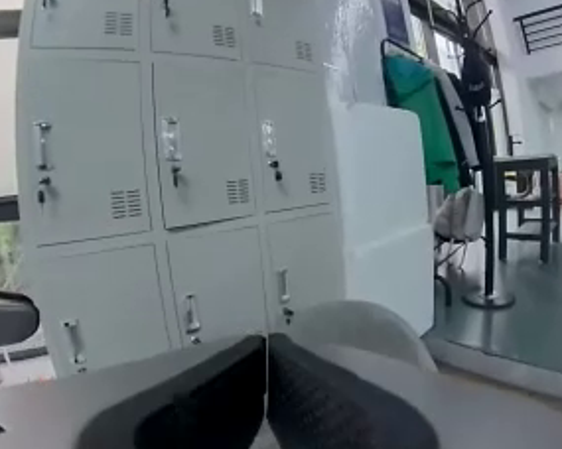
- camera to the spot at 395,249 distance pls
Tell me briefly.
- Measured from the camera, the spot at 395,249 is 110.6 cm away.
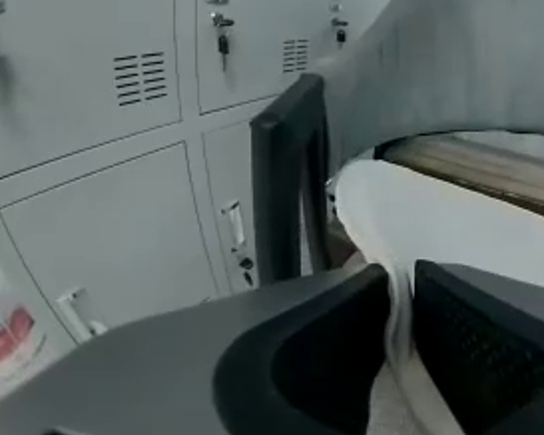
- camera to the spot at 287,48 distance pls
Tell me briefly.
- Measured from the camera, the spot at 287,48 is 50.9 cm away.
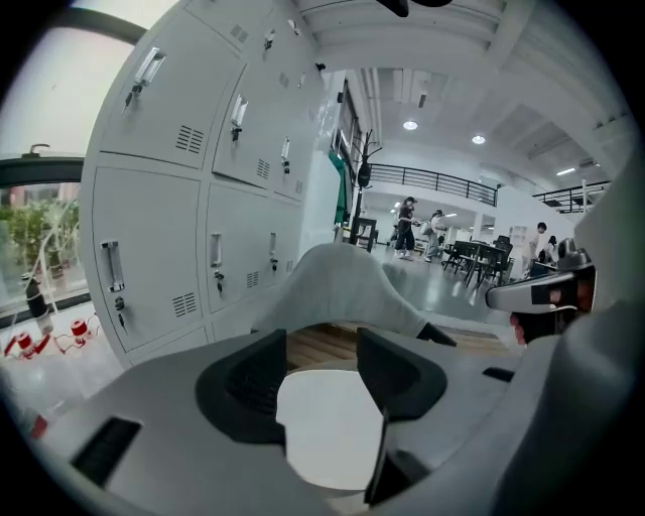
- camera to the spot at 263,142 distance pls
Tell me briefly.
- Measured from the camera, the spot at 263,142 is 47.8 cm away.
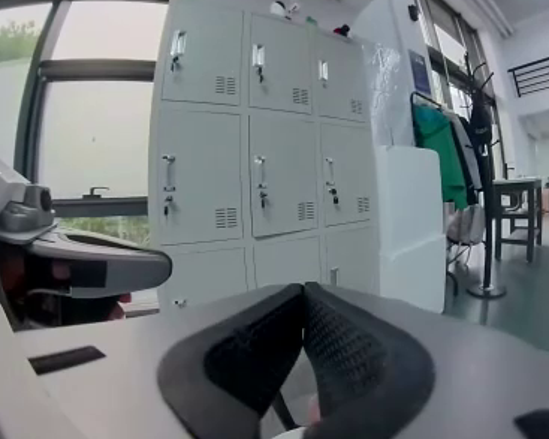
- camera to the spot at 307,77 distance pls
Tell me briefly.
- Measured from the camera, the spot at 307,77 is 78.5 cm away.
